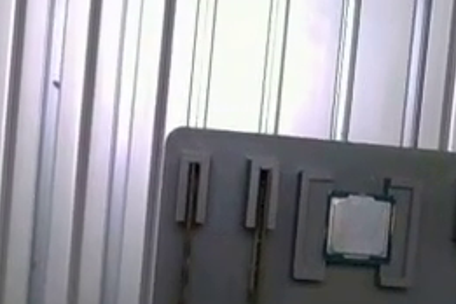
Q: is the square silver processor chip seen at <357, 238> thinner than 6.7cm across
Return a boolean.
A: True
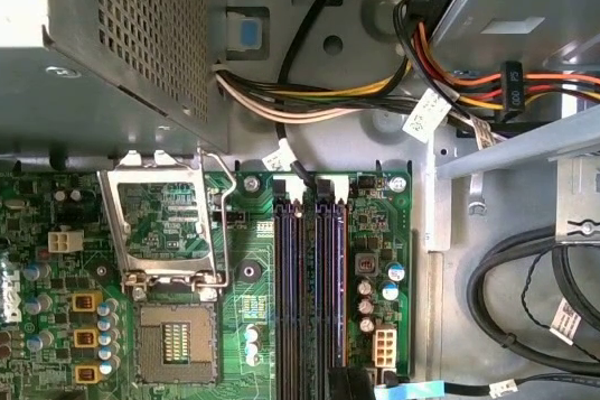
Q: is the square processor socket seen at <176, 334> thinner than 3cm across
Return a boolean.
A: False
